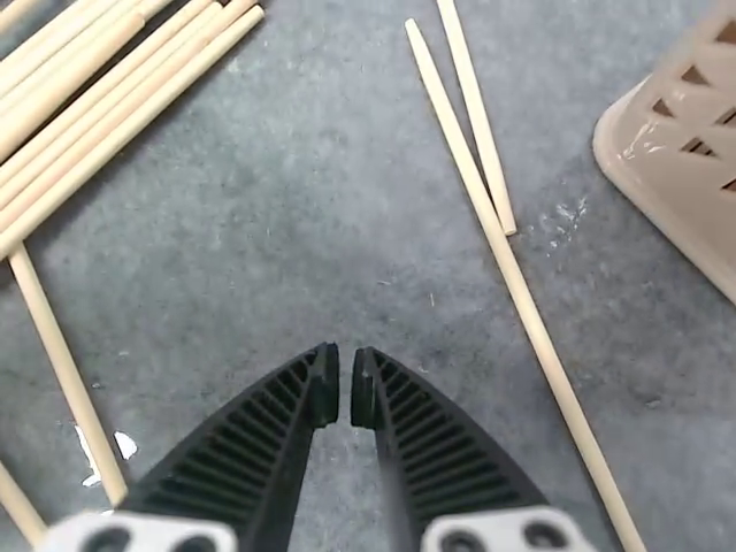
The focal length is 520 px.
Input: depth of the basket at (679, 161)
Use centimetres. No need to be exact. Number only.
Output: 16
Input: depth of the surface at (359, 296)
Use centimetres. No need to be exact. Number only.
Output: 17
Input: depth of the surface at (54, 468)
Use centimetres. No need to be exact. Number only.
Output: 16
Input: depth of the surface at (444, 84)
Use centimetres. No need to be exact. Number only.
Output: 19
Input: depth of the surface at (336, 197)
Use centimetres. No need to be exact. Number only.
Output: 18
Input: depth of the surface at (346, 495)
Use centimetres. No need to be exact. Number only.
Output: 16
